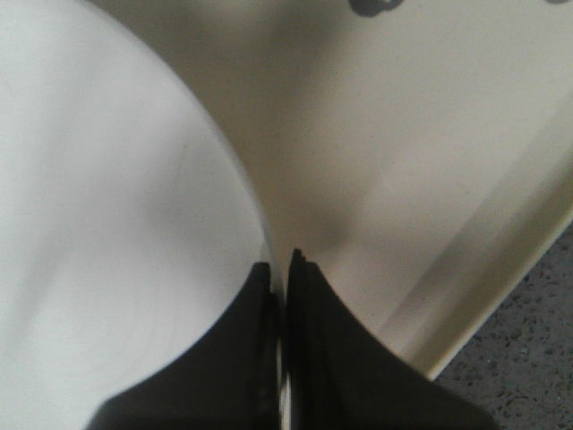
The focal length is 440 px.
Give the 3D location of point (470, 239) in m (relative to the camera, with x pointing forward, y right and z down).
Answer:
(0.142, 0.059, 0.014)

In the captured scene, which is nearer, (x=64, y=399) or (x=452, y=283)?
(x=452, y=283)

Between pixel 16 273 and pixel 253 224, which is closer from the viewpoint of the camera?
pixel 253 224

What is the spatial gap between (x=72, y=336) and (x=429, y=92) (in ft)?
0.491

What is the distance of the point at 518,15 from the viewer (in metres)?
0.128

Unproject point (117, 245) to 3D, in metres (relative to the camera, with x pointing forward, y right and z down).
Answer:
(0.152, -0.058, 0.017)

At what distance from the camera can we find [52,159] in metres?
0.149

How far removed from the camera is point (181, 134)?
0.138m

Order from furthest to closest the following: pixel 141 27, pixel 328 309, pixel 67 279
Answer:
pixel 67 279
pixel 141 27
pixel 328 309

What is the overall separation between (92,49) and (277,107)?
59 millimetres

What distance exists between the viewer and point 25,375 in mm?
167

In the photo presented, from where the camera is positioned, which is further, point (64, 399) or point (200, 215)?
point (64, 399)

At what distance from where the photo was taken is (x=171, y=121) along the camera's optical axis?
138 mm

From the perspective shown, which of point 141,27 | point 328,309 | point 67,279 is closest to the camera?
point 328,309

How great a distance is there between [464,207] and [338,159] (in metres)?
0.043

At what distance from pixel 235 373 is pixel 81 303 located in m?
0.114

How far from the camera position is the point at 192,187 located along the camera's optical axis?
14.2cm

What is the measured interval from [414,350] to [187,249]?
0.084 m

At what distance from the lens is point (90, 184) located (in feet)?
0.488

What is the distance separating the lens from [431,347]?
5.75 inches

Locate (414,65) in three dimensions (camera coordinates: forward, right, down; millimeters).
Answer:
(132, 38, -39)

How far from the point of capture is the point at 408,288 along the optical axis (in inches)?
5.77

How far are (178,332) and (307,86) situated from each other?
3.72 inches
